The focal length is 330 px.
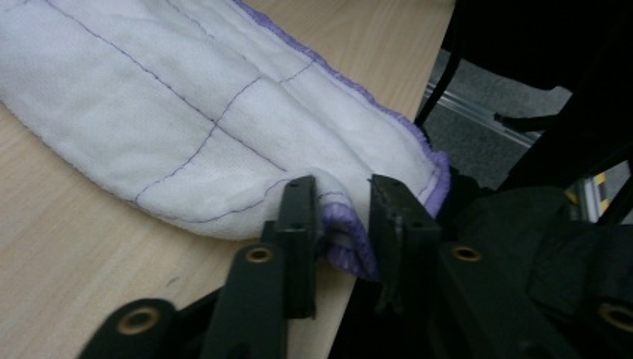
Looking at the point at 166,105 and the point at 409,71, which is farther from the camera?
the point at 409,71

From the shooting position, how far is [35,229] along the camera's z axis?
106 mm

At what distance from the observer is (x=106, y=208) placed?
113 millimetres

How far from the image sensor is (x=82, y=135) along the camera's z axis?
9.9 centimetres

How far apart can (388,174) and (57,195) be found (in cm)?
12.1

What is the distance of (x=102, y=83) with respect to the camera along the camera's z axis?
0.339 feet

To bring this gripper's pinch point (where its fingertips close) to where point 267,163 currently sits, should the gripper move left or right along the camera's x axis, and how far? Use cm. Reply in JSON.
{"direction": "left", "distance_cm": 2.6}

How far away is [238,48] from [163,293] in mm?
109

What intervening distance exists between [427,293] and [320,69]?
0.414 feet

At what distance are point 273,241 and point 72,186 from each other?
87mm

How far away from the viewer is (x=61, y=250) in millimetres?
105

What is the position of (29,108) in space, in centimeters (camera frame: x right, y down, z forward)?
(-9.0, -2.2, 10.1)

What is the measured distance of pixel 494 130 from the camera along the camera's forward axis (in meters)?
1.206

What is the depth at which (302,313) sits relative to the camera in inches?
2.93

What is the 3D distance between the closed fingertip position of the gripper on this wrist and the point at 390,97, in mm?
93

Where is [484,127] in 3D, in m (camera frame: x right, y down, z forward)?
(0.624, -0.192, 1.200)

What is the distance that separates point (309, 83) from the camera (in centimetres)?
15.7

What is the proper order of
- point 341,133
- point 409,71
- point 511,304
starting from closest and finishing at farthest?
1. point 511,304
2. point 341,133
3. point 409,71

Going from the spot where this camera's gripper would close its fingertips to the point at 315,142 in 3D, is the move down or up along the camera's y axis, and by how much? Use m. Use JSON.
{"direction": "up", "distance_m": 0.021}

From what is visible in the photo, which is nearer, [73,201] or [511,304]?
[511,304]

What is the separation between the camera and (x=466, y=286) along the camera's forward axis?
0.059 meters

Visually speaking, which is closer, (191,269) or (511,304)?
(511,304)

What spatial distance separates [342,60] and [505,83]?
1460 mm

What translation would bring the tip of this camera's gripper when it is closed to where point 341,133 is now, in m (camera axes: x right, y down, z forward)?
(0.001, -0.027, 0.025)

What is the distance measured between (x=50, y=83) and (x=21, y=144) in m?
0.036

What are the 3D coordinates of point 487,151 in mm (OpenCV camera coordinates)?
(602, -98, 1139)

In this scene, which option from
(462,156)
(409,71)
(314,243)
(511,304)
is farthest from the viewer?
(462,156)
